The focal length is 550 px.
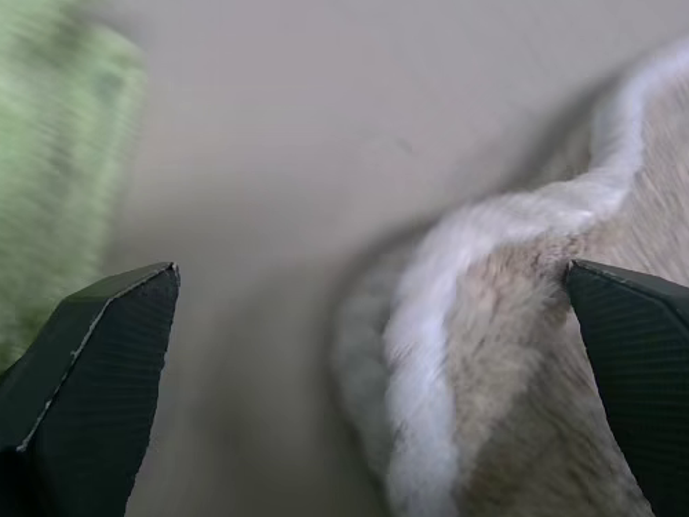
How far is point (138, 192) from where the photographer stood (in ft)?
0.41

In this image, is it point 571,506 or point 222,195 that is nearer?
point 571,506

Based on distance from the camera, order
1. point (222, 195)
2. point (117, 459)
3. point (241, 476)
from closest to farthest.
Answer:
point (117, 459), point (241, 476), point (222, 195)

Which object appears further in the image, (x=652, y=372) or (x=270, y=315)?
(x=270, y=315)

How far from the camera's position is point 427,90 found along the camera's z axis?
0.493ft

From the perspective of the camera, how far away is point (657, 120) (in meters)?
0.14

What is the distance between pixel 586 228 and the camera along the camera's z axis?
0.353 ft

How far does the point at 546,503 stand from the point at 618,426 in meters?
0.02

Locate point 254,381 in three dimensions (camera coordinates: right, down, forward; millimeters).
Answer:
(-17, 23, 101)

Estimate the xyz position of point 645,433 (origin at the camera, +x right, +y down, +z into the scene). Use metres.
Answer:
(0.043, 0.025, 0.080)

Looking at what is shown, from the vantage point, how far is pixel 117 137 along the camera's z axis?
131mm

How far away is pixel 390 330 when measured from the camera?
0.302ft

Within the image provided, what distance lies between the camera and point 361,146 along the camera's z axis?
137 mm

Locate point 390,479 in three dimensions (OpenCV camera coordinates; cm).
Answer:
(0.7, 3.3, 8.3)

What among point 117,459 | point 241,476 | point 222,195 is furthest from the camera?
point 222,195

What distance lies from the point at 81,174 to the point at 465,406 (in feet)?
0.30

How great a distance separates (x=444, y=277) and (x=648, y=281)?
0.03 meters

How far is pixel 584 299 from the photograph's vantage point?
9.1cm

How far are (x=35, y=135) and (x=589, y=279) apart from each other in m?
0.10

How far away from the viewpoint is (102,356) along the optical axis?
6.9 centimetres

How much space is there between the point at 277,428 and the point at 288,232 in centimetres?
4.3
